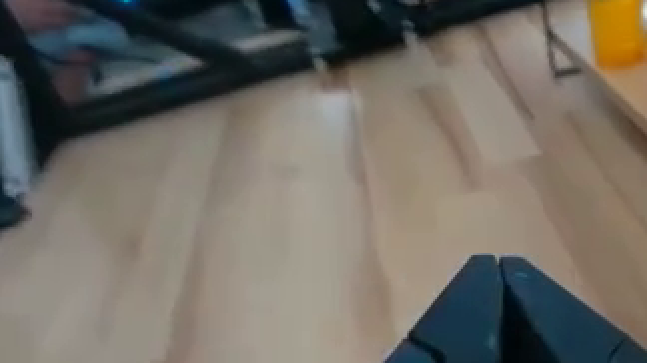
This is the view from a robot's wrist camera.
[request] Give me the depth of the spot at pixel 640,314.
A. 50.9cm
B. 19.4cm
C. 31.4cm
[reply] C
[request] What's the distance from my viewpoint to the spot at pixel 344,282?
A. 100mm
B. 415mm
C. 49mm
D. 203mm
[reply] B
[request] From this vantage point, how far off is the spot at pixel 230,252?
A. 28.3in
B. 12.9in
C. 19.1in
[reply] C
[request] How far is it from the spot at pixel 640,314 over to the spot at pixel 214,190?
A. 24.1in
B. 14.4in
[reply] B
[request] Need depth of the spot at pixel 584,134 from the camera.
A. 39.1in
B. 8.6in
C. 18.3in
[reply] C
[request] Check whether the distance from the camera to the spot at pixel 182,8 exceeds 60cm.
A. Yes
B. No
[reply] A
